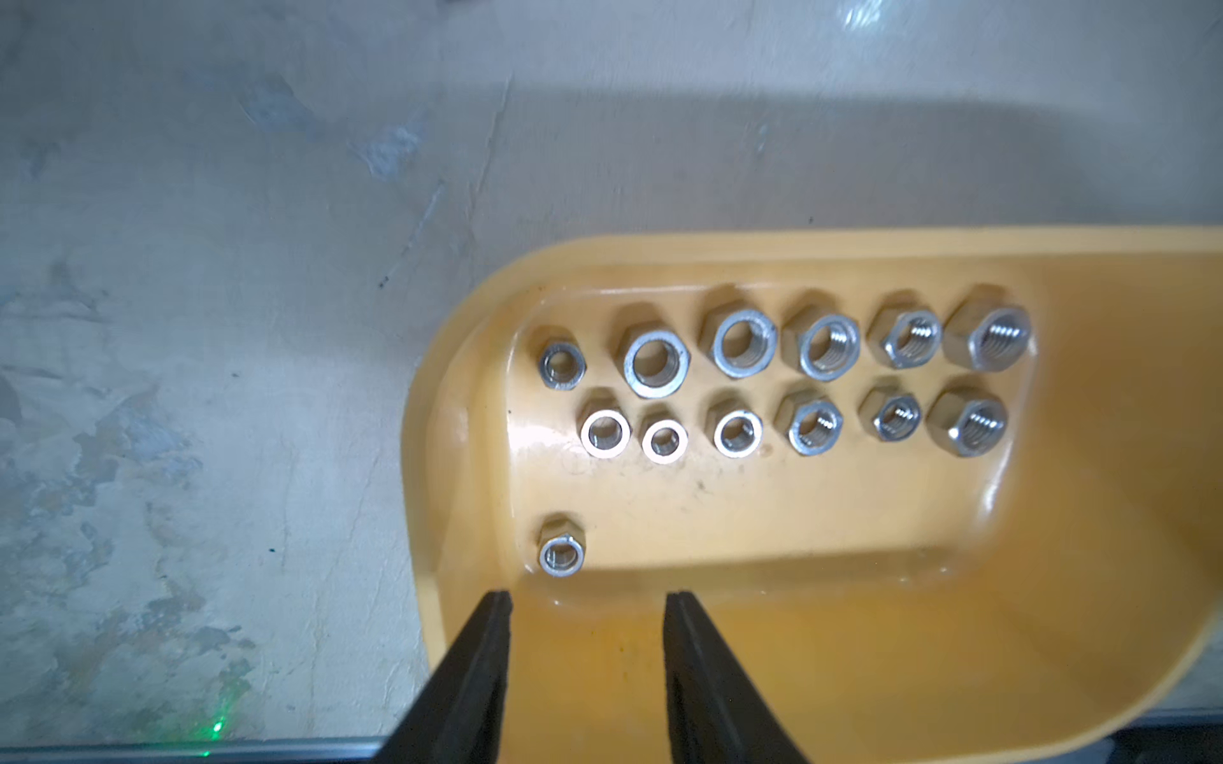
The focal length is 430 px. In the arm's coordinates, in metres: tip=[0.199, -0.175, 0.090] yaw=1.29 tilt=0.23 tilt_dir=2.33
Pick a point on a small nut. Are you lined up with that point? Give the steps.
Small nut: at (741, 361)
Where the gripper would land: (571, 452)
Offset right in the image ≈ 0.063 m
Offset up in the image ≈ 0.035 m
Image right, in the arm's axes = (cos(yaw), sin(yaw)) = (cos(1.29), sin(1.29)) = (0.277, 0.961)
Image up, in the arm's axes = (-sin(yaw), cos(yaw)) = (-0.961, 0.277)
Move = offset right × image right + offset up × image up = 0.063 × (0.277, 0.961) + 0.035 × (-0.961, 0.277) = (-0.016, 0.070) m
New position = tip + move = (0.199, -0.175) + (-0.016, 0.070) = (0.183, -0.105) m
Distance to move = √((-0.016)² + 0.070²) = 0.072 m
Lined up (within 0.02 m)? 0.072 ≥ 0.02, so no
